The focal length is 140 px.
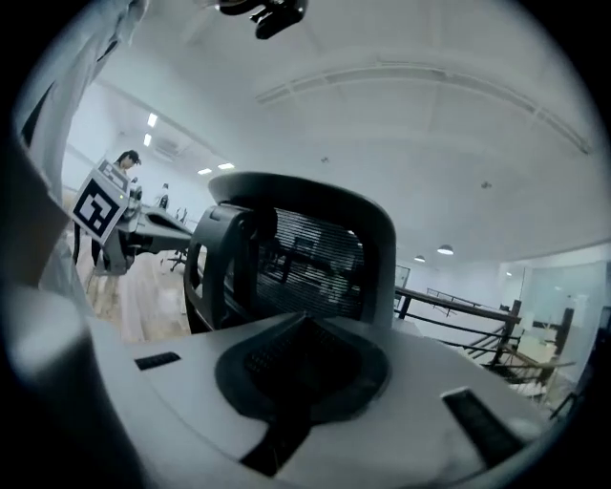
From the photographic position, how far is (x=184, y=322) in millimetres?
1106

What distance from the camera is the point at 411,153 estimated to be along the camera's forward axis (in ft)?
6.57

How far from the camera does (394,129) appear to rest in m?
1.76

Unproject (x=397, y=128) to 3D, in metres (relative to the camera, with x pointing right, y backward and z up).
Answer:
(1.464, -1.725, 1.832)

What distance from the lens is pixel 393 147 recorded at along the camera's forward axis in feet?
6.77

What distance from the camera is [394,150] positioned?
210.6 cm

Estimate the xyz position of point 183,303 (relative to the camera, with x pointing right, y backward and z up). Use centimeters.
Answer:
(-151.8, -137.7, -75.7)

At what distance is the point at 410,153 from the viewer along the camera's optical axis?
2008 millimetres

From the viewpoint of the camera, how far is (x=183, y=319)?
1.14 meters

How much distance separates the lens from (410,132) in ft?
5.51

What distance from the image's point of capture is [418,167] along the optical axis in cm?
218.4
